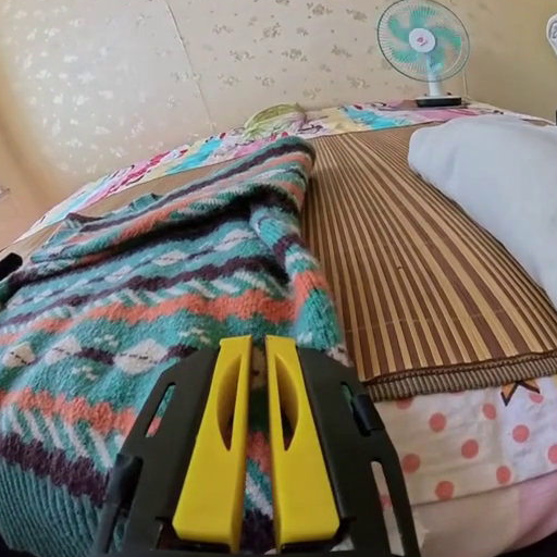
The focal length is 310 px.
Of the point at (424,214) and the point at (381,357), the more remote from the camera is the point at (424,214).
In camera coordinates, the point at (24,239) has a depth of 42 inches.
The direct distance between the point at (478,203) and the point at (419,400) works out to 9 inches.
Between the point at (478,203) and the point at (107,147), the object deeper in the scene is the point at (107,147).
